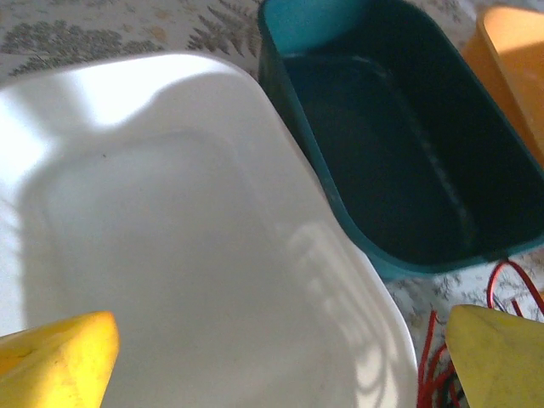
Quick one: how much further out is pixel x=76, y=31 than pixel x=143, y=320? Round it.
by 0.09 m
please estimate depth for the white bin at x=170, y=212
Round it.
Close to 0.22 m.
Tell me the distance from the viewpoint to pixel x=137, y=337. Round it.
0.19 m, roughly.
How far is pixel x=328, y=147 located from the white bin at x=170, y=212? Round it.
They're about 0.14 m apart.
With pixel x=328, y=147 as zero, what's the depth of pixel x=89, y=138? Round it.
Estimated -0.04 m.
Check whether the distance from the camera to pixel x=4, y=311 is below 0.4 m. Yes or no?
Yes
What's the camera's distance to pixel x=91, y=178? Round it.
Estimated at 0.22 m.
